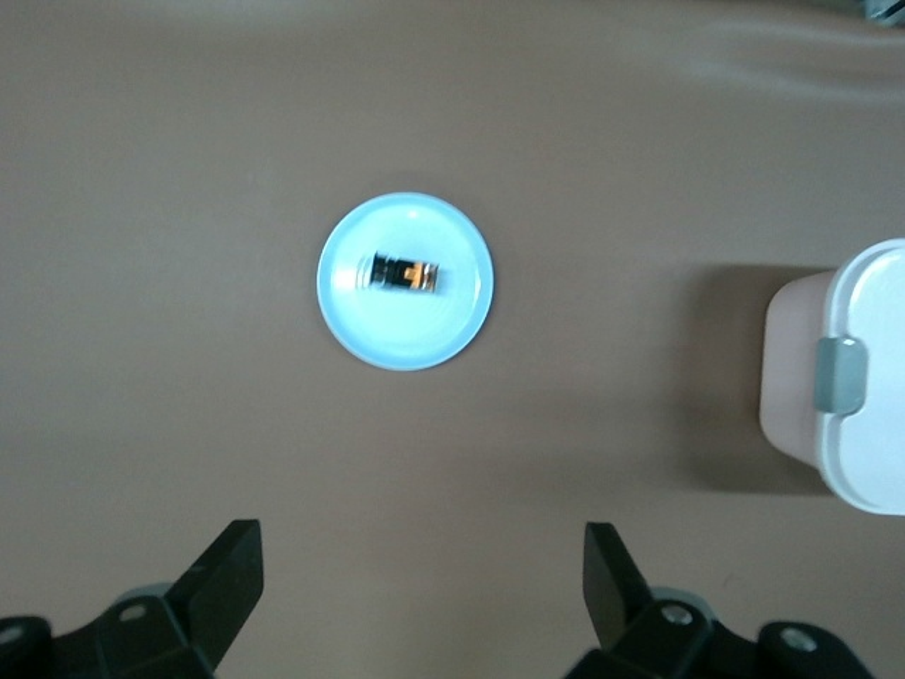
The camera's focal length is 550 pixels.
Input: Is the light blue plate at [398, 328] within a radius of 93 centimeters around the gripper fingertips?
Output: yes
